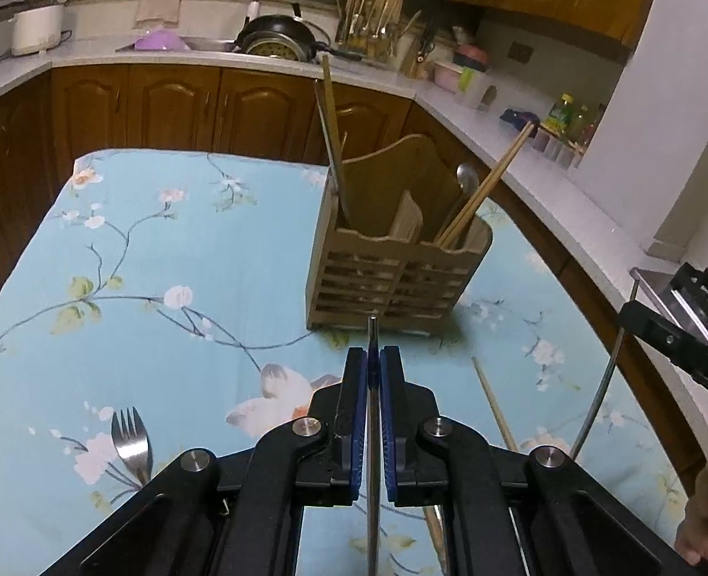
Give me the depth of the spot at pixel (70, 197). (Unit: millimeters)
384 millimeters
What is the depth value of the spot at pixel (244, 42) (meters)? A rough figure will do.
1.08 meters
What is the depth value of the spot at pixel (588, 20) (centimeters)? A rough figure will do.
69 centimeters
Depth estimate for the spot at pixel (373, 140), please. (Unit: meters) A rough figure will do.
1.33 meters
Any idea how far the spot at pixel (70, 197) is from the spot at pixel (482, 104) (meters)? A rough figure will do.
1.71 meters
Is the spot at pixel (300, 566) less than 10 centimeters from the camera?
Nope
